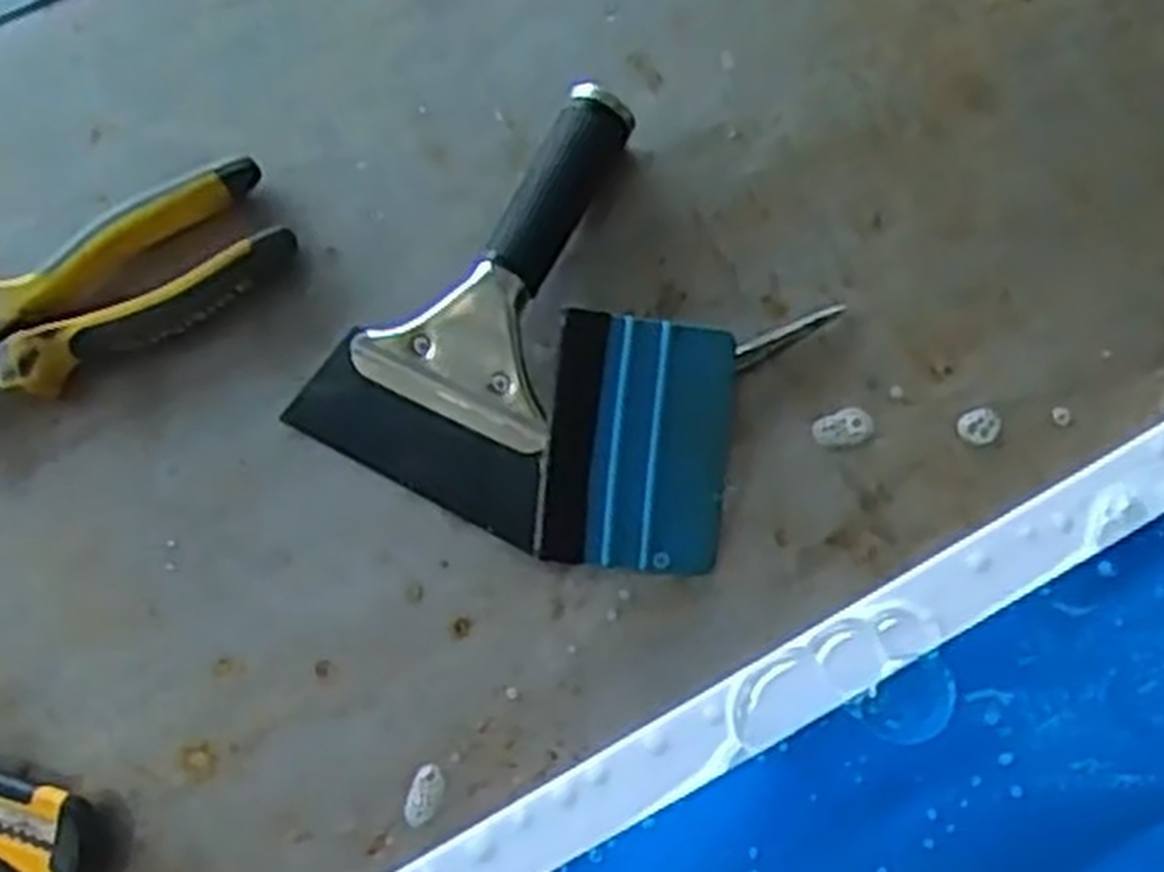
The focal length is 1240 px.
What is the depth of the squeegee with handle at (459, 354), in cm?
50.3
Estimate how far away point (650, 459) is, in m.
0.486
